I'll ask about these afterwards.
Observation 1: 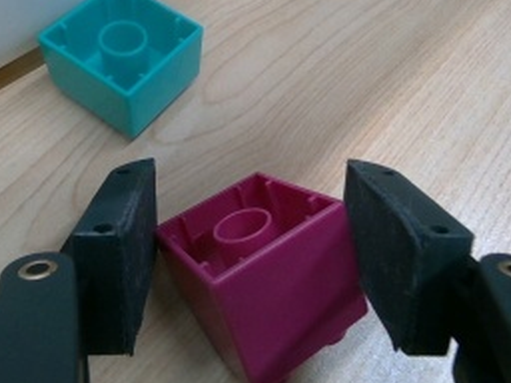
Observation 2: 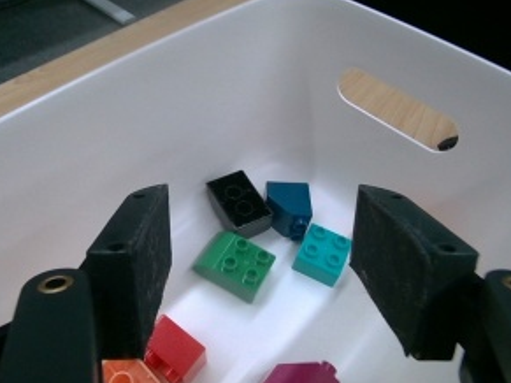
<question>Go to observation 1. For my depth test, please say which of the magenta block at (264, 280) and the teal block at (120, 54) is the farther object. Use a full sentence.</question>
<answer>Of the magenta block at (264, 280) and the teal block at (120, 54), the more distant from the viewpoint is the teal block.</answer>
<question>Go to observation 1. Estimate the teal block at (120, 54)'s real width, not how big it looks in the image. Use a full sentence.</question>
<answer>The teal block at (120, 54) is roughly 36mm across.</answer>
